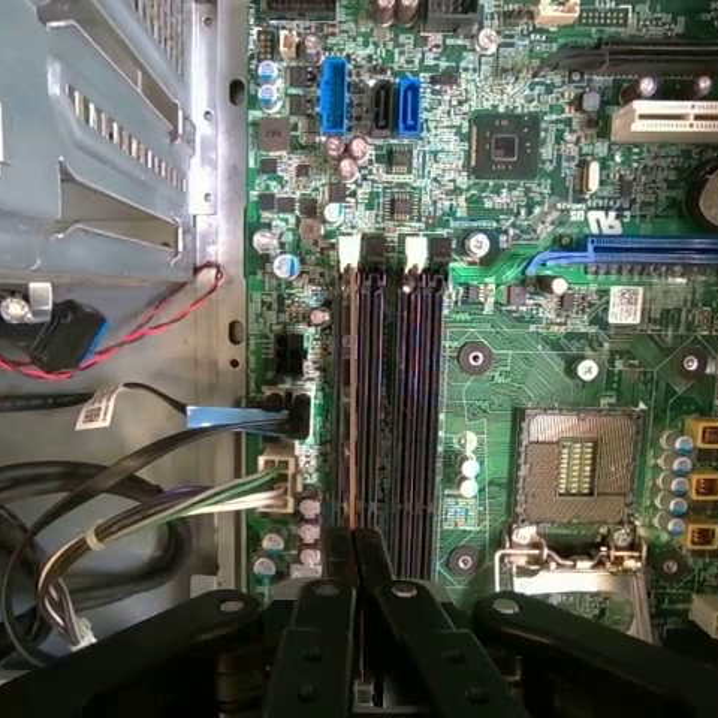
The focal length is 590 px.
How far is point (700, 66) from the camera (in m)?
0.187
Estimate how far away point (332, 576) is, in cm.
12.8
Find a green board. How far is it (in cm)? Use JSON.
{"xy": [450, 186], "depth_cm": 19.9}
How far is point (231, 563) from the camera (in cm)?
22.4
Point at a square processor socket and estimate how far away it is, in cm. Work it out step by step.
Position in the image: (576, 455)
Endpoints: (518, 465), (636, 467)
Span in the image = √((636 - 518)² + (467 - 465)²) = 118 px
Physical span ≈ 4.2 cm
Depth = focal length · physical span / span in the image = 590 · 4.2 / 118 = 21.0 cm
